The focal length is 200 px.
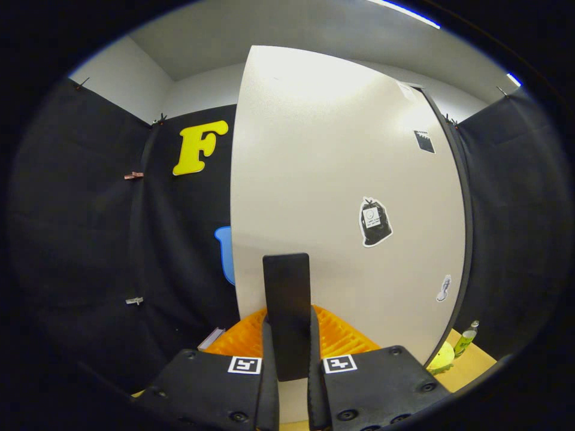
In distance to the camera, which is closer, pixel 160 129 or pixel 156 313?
pixel 156 313

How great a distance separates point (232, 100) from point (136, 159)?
678mm

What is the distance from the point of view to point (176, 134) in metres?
0.878

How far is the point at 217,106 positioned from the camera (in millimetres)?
927

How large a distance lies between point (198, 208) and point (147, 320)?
28.65 inches

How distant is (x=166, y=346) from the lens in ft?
2.175

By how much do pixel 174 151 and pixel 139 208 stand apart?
378 mm

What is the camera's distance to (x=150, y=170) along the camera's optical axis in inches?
33.57

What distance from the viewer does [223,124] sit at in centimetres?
85.2

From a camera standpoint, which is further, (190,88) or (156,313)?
(190,88)

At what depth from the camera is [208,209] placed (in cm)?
81.3

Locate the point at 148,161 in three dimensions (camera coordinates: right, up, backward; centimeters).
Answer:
(-77.9, 35.8, -86.5)

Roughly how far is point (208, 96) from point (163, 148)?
47.3cm

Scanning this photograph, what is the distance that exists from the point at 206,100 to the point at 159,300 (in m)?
1.314

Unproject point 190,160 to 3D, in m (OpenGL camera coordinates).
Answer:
(-0.477, 0.312, -0.848)

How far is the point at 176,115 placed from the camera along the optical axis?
93.0cm

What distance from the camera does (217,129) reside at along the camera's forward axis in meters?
0.853

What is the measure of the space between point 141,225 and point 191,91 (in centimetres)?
104.8

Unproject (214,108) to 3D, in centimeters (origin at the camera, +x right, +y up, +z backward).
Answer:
(-39.9, 67.3, -87.1)

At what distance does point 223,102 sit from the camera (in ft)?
3.060
